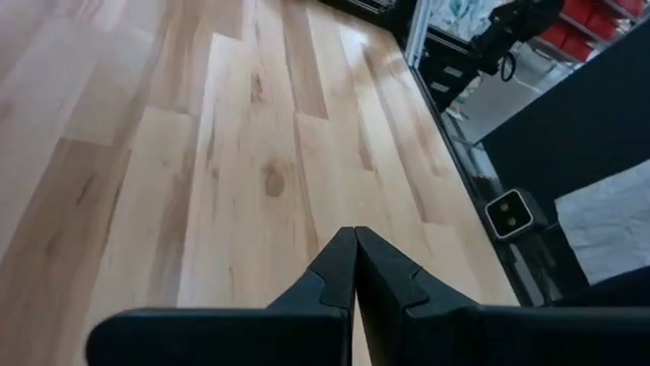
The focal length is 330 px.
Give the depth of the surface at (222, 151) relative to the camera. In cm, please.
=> About 27.9 cm
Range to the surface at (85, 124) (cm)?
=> About 23.9 cm
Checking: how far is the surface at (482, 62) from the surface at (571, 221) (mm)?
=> About 1339 mm
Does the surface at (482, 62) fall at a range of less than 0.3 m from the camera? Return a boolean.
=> False
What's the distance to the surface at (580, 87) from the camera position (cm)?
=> About 181.8 cm
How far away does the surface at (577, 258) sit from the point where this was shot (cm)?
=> About 153.4 cm
